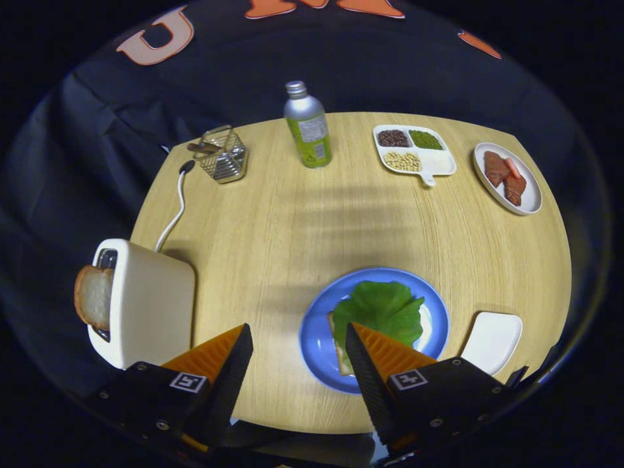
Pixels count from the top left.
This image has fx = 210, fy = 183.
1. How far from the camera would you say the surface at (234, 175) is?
0.41 metres
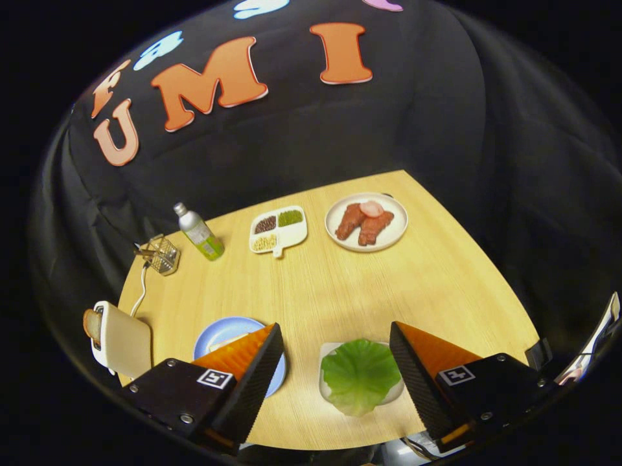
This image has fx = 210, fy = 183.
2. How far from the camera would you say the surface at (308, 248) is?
0.51 metres
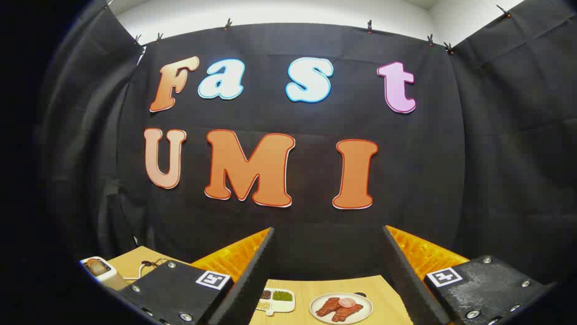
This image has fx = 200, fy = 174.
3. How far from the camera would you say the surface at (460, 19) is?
0.92 metres
